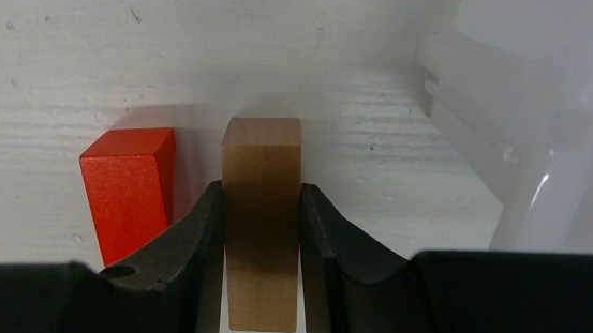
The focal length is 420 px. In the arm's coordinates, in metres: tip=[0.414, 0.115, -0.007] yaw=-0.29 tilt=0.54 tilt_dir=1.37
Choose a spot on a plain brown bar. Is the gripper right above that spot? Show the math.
Plain brown bar: pixel (260, 148)
Going straight down, the gripper lands at: (266, 183)
Offset right in the picture ≈ -0.001 m
Offset up in the picture ≈ 0.021 m
Picture right, in the arm's axes = (cos(yaw), sin(yaw)) = (cos(-0.29), sin(-0.29)) = (0.958, -0.286)
Picture up, in the arm's axes = (-sin(yaw), cos(yaw)) = (0.286, 0.958)
Move = offset right × picture right + offset up × picture up = -0.001 × (0.958, -0.286) + 0.021 × (0.286, 0.958) = (0.005, 0.020) m
New position = tip + move = (0.414, 0.115) + (0.005, 0.020) = (0.419, 0.135) m
Length of the move = √(0.005² + 0.020²) = 0.021 m
Lined up (within 0.02 m)? 0.021 ≥ 0.02, so no
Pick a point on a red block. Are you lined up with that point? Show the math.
Red block: pixel (127, 168)
Going straight down, the gripper lands at: (266, 183)
Offset right in the picture ≈ -0.043 m
Offset up in the picture ≈ 0.013 m
Picture right, in the arm's axes = (cos(yaw), sin(yaw)) = (cos(-0.29), sin(-0.29)) = (0.958, -0.286)
Picture up, in the arm's axes = (-sin(yaw), cos(yaw)) = (0.286, 0.958)
Move = offset right × picture right + offset up × picture up = -0.043 × (0.958, -0.286) + 0.013 × (0.286, 0.958) = (-0.037, 0.025) m
New position = tip + move = (0.414, 0.115) + (-0.037, 0.025) = (0.377, 0.140) m
Length of the move = √((-0.037)² + 0.025²) = 0.045 m
Lined up (within 0.02 m)? 0.045 ≥ 0.02, so no
